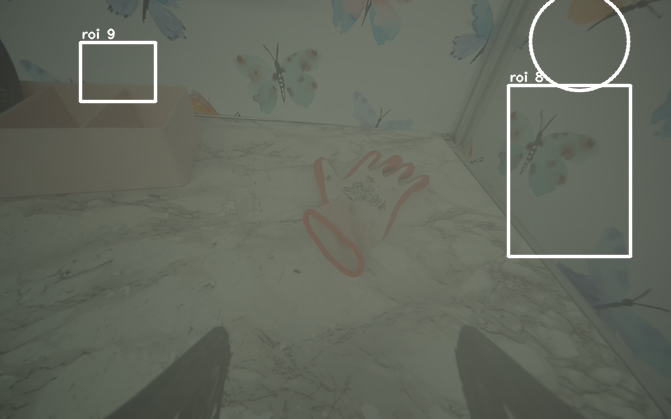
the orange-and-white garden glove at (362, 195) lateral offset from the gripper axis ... right by 2.8 cm
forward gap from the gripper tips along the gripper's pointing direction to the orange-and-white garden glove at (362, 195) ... 18.9 cm
